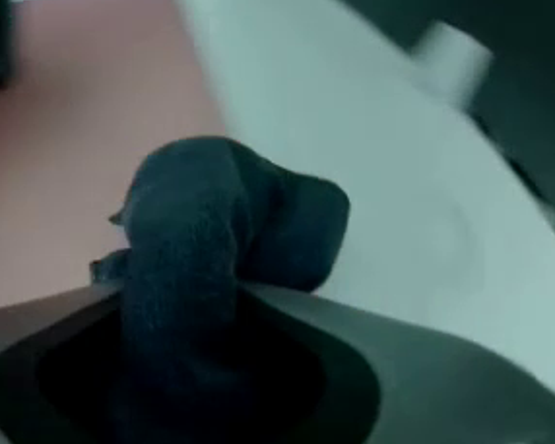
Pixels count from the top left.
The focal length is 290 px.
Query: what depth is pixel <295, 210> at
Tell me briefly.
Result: About 12.2 centimeters.
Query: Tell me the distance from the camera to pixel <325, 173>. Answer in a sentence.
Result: It's roughly 17.0 centimeters from the lens.
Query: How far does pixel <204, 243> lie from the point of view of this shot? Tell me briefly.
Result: 9.2 centimeters.
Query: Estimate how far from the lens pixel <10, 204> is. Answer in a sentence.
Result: It's 11.4 centimeters away.
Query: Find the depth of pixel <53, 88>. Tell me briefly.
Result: Estimated at 15.4 centimeters.
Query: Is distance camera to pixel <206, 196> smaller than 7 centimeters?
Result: No.
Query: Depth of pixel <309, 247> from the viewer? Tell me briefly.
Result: Approximately 12.4 centimeters.
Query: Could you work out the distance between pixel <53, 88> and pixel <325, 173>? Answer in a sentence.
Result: My estimate is 19.7 centimeters.
